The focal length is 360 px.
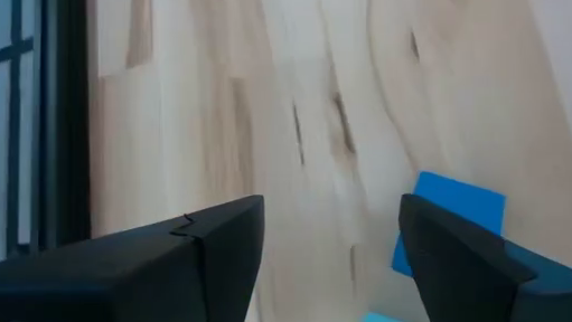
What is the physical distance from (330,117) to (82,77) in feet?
0.506

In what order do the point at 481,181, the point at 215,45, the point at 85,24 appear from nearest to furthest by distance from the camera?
the point at 481,181, the point at 215,45, the point at 85,24

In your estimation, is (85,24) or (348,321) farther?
(85,24)

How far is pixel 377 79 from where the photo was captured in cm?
15.1

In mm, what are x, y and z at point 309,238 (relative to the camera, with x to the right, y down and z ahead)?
(10, 33, 154)

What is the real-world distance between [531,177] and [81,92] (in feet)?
0.752

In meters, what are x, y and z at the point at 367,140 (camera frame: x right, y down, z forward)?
(0.034, -0.009, 0.150)

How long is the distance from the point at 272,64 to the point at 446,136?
8.4 centimetres

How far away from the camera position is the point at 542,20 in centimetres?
13.0

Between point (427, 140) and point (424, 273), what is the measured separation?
0.067 m

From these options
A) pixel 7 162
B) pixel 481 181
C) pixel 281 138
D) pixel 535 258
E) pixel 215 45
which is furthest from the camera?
pixel 7 162

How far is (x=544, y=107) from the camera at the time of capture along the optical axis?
127 millimetres

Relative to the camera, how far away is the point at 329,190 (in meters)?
0.153

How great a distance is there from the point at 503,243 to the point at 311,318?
97mm

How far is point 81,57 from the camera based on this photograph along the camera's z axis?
21.8 centimetres

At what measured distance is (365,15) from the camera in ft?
0.515

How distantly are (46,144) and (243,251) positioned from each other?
0.172 metres

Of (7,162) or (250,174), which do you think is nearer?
(250,174)

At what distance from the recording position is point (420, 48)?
0.480ft

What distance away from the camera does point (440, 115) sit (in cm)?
14.0

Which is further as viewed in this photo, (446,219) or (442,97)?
(442,97)

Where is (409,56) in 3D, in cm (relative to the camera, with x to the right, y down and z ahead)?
(5.1, -4.4, 14.8)

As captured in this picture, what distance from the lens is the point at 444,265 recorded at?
3.07 inches
